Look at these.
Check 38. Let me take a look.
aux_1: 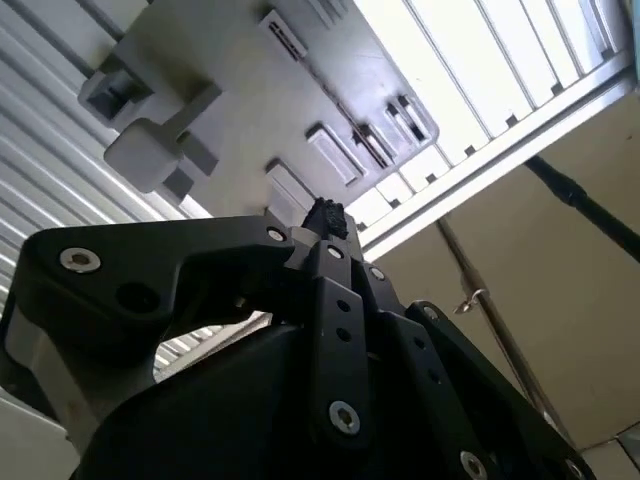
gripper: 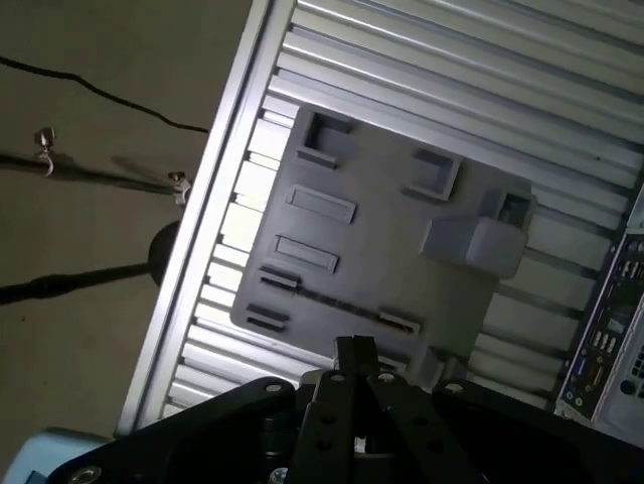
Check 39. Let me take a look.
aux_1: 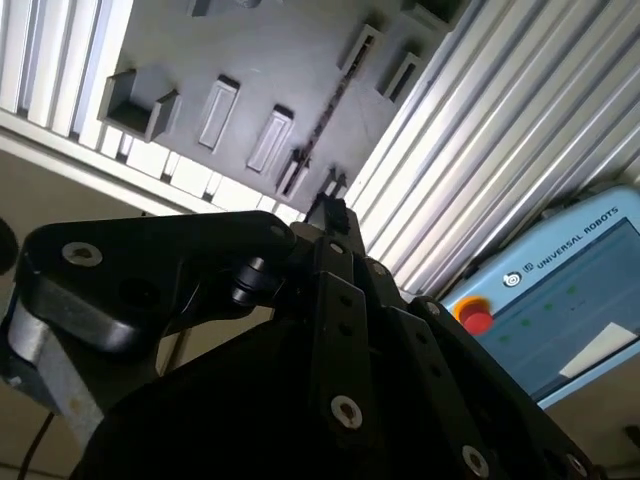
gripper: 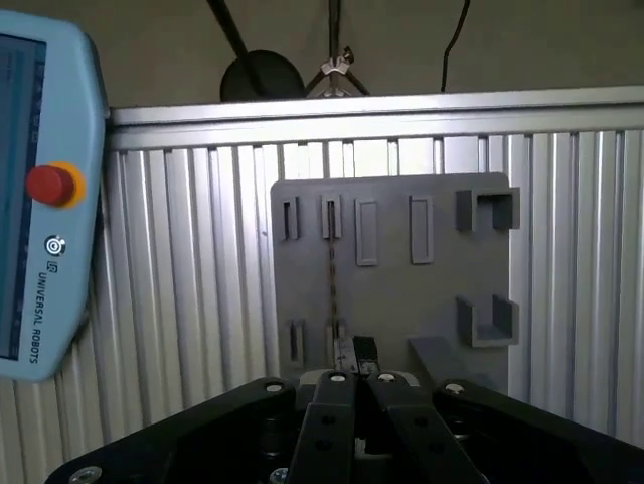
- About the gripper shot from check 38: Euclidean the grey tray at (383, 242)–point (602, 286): 20 cm
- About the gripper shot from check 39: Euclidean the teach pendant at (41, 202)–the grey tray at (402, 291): 30 cm
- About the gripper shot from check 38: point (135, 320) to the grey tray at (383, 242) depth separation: 81 cm
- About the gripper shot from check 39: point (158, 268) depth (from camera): 36 cm
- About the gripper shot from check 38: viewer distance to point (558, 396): 35 cm
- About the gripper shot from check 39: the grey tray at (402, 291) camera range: 35 cm
